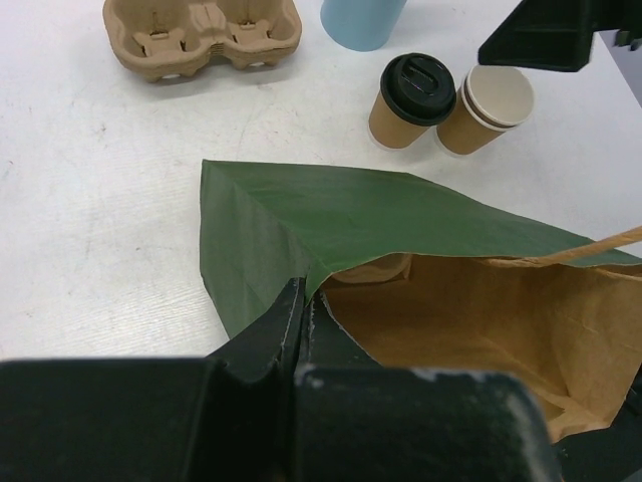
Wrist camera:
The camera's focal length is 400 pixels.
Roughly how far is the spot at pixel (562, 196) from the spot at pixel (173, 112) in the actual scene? 535 mm
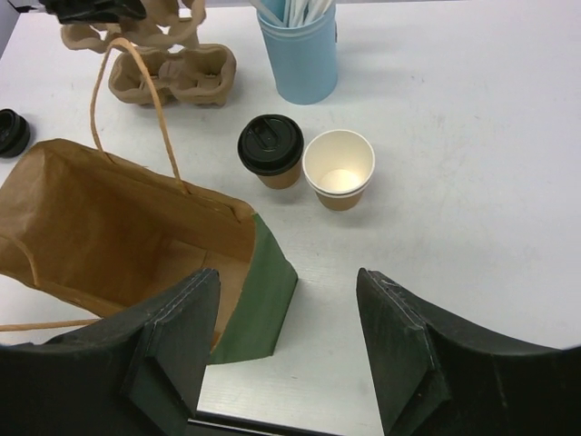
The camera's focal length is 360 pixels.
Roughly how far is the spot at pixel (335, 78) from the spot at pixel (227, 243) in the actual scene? 334 mm
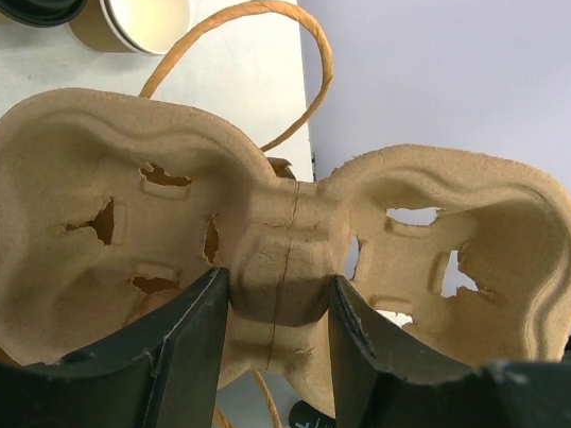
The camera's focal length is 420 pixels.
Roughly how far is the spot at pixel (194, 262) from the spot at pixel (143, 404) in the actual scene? 111 mm
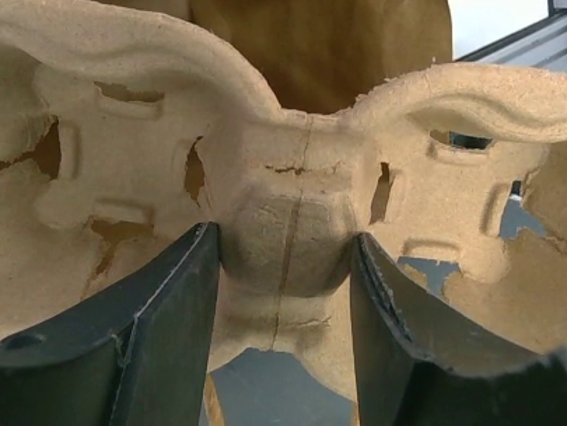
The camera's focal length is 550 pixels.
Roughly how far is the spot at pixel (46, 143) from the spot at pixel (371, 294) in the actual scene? 115 mm
